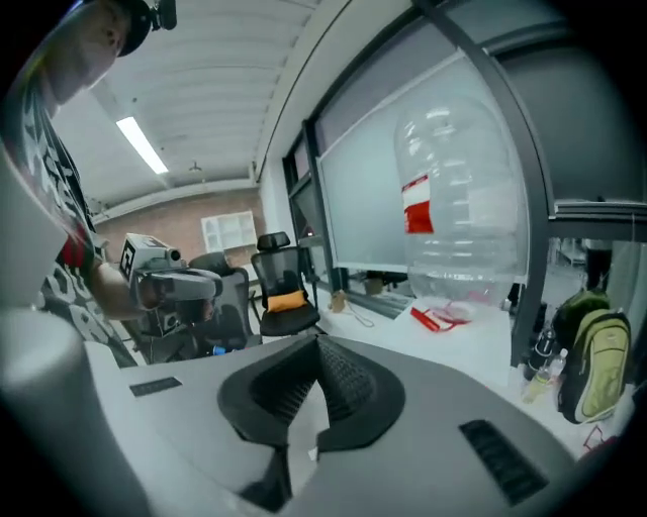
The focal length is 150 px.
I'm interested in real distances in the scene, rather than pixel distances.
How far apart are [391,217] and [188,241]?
3.44 meters

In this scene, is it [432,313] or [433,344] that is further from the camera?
[432,313]

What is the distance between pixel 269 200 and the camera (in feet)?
8.38

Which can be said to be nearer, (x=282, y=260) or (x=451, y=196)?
(x=451, y=196)

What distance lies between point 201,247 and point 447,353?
3541 mm

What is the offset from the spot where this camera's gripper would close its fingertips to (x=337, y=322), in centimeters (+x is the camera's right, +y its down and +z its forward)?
(14.8, 53.1, 123.4)

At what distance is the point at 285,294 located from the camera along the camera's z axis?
1496mm

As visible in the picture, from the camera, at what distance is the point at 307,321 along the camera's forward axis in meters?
1.16

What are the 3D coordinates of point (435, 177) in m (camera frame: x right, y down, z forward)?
(0.181, -0.132, 0.193)

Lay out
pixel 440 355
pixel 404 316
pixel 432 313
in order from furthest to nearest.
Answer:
1. pixel 404 316
2. pixel 432 313
3. pixel 440 355

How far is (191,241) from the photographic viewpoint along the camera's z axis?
8.072 feet

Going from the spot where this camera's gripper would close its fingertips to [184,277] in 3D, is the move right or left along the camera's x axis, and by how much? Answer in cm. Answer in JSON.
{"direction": "left", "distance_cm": 17.6}

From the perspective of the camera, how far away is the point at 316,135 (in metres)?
1.55

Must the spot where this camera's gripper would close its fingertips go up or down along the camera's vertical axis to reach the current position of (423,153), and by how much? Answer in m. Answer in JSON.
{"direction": "up", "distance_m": 0.237}

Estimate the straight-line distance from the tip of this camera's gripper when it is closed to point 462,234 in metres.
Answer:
0.26

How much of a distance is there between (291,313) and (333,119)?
6.485 feet

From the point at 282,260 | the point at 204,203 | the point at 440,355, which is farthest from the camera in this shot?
the point at 204,203

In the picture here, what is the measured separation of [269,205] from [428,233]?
9.126 ft

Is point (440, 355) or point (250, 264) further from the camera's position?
point (250, 264)

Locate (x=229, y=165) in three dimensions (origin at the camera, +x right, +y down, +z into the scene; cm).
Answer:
(-177.5, -182.8, 240.8)

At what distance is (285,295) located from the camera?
1.47m

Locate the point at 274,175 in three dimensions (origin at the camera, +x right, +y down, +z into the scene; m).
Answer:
(-0.792, -1.412, 2.300)

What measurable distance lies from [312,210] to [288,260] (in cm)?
86.6

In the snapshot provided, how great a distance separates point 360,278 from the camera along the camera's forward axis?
169.4 cm

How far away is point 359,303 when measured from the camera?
58.62 inches

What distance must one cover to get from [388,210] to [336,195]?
2.159ft

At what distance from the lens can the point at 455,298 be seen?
222 mm
